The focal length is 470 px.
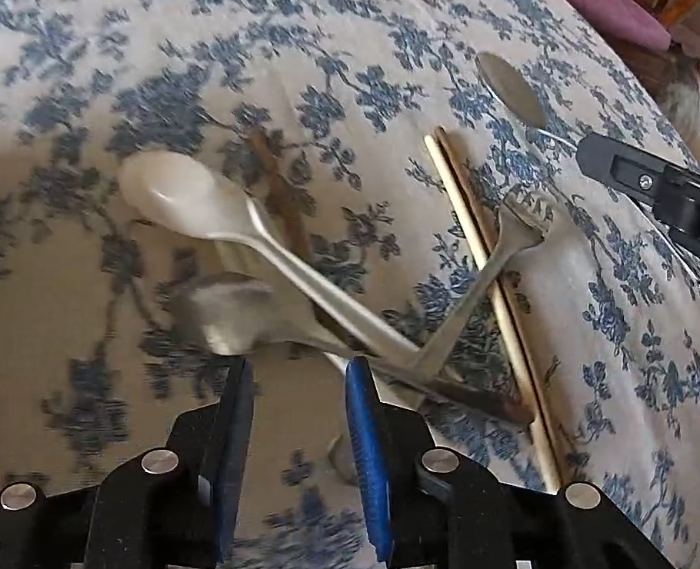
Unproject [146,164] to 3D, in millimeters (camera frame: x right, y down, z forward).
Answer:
(-76, -45, 163)

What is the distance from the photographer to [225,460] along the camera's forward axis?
80mm

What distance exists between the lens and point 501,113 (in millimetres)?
267

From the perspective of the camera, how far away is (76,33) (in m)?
0.214

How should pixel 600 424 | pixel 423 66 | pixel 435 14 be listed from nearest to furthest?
1. pixel 600 424
2. pixel 423 66
3. pixel 435 14

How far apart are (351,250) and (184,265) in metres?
0.067

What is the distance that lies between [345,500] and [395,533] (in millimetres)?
84

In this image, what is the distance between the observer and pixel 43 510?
6.0 cm

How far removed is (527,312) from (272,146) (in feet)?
0.450

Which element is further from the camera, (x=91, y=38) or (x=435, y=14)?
(x=435, y=14)

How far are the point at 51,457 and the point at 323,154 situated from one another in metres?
0.169

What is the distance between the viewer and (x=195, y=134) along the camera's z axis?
0.653ft

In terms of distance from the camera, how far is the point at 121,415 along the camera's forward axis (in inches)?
5.43

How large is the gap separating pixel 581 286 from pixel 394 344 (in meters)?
0.113

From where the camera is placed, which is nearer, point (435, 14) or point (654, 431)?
point (654, 431)

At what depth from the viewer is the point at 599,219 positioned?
0.810ft

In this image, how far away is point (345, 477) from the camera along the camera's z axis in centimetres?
14.9

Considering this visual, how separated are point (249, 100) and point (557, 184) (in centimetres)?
17.6

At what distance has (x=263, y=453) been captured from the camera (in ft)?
0.479

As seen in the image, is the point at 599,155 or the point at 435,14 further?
the point at 435,14

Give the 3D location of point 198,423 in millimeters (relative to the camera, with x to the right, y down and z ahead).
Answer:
(-29, 28, 87)

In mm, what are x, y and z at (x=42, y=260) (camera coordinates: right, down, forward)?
(-116, -8, 153)

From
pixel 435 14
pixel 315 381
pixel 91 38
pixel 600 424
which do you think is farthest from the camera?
pixel 435 14
